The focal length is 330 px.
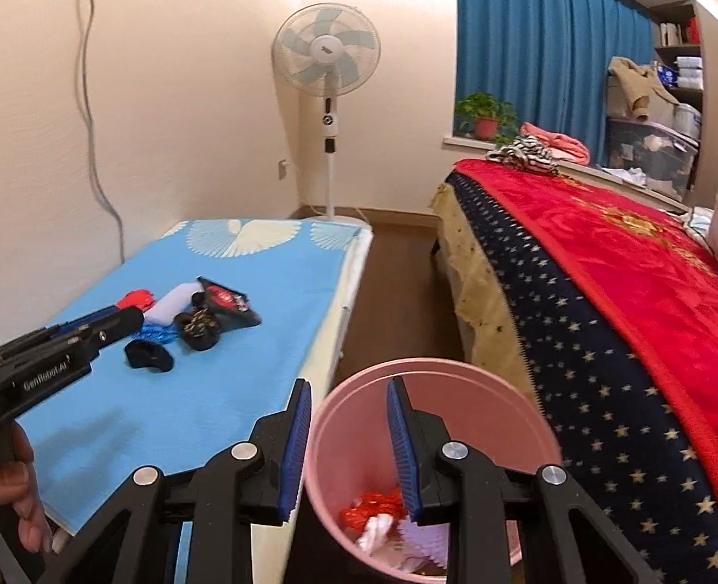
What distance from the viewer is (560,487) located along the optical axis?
0.06m

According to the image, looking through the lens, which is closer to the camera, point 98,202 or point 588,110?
point 98,202

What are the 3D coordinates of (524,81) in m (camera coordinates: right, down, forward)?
(1.148, -1.465, 1.751)

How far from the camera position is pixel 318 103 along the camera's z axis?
1485 millimetres

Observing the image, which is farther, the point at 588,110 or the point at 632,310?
the point at 588,110

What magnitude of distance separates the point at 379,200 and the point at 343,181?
0.691ft

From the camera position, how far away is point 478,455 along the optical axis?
7.3cm

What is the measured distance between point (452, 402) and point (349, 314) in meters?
0.18

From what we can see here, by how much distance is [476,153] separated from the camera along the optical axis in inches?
60.83

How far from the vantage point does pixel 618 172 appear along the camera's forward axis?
5.132 feet

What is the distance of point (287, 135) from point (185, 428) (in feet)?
4.80

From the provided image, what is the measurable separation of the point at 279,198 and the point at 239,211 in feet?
1.32

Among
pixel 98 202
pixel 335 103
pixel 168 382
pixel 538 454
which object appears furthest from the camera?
pixel 335 103

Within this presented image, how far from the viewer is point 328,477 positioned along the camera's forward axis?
0.31 meters

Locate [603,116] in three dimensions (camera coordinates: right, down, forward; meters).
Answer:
(1.785, -1.301, 1.679)

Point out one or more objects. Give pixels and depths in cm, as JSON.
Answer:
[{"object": "pink bucket", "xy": [483, 386], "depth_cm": 35.5}, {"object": "bed", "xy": [618, 289], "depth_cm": 26.8}, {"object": "fan", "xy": [327, 50], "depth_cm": 105.5}]

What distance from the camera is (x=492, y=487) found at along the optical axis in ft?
0.20

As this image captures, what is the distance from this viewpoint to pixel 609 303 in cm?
25.0
